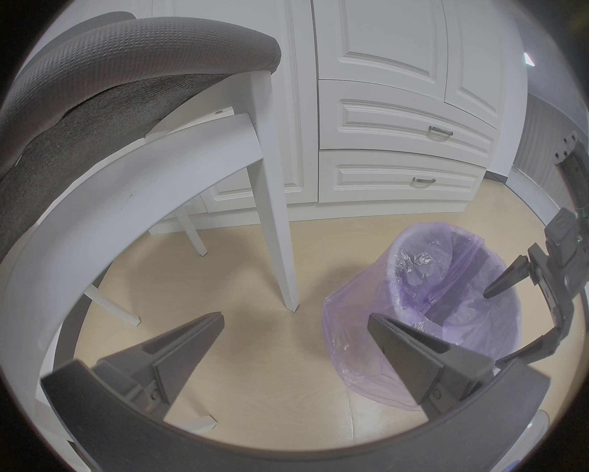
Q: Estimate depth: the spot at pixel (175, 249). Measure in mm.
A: 548 mm
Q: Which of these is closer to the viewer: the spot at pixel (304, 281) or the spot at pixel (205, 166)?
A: the spot at pixel (205, 166)
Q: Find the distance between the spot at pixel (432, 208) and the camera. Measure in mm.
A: 567 mm
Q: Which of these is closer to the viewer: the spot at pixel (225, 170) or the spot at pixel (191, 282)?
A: the spot at pixel (225, 170)
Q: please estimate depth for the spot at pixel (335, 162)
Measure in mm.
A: 443 mm
